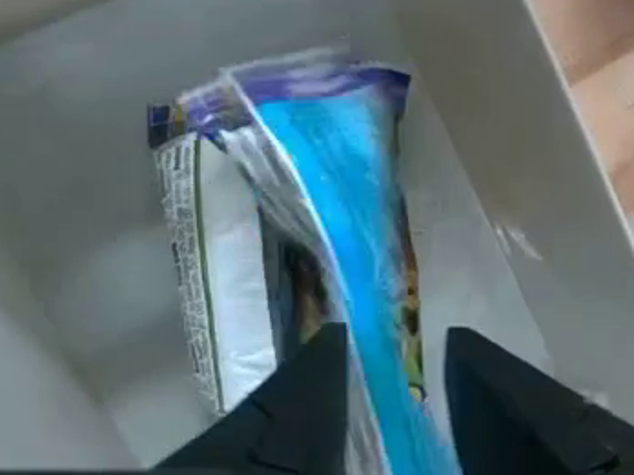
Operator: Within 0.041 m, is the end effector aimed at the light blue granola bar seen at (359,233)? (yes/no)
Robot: Yes.
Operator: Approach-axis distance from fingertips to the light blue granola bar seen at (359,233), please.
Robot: 25 mm.
